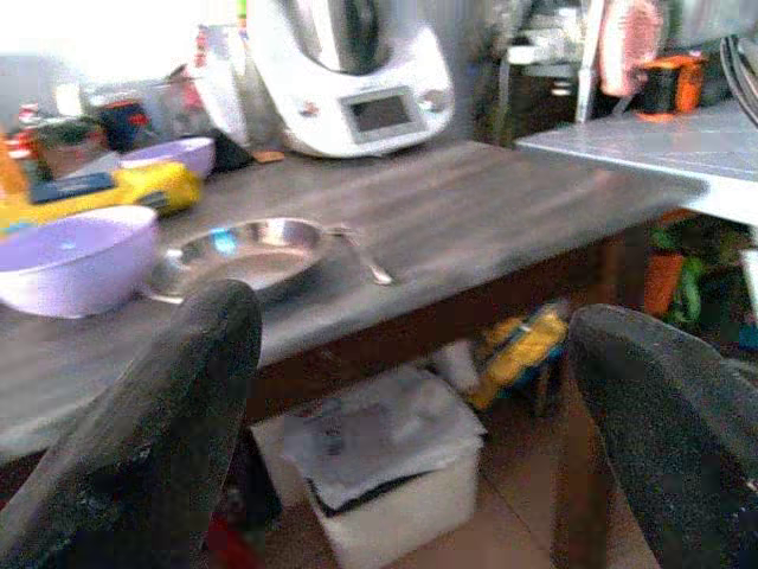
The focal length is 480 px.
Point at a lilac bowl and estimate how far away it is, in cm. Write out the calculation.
Position in the image: (196, 153)
Edge pixels: (121, 158), (213, 158)
Apparent size = 213 − 121 = 92 px
Actual size ≈ 14.3 cm
Depth = focal length × actual size ÷ apparent size = 480 × 14.3 ÷ 92 = 74.6 cm
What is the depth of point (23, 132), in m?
0.679
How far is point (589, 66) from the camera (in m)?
0.775
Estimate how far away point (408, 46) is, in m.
0.776
